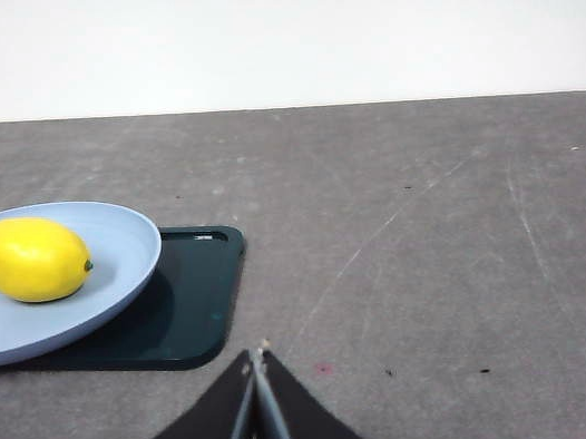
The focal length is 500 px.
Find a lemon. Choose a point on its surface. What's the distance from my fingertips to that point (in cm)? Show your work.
Where the fingertips would meet: at (259, 386), depth ≈ 12.3 cm
Lemon: at (31, 259), depth ≈ 32.3 cm
Forward = object depth − fingertip depth = 32.3 − 12.3 = 20.0 cm
Right of the fingertips ≈ -14.4 cm
Down from the fingertips ≈ -3.4 cm
Total distance = √(forward² + right² + down²) = √(20.0² + (-14.4)² + (-3.4)²) = 24.9 cm
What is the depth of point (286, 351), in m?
0.30
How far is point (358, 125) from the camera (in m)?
0.64
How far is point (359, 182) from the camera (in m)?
0.50
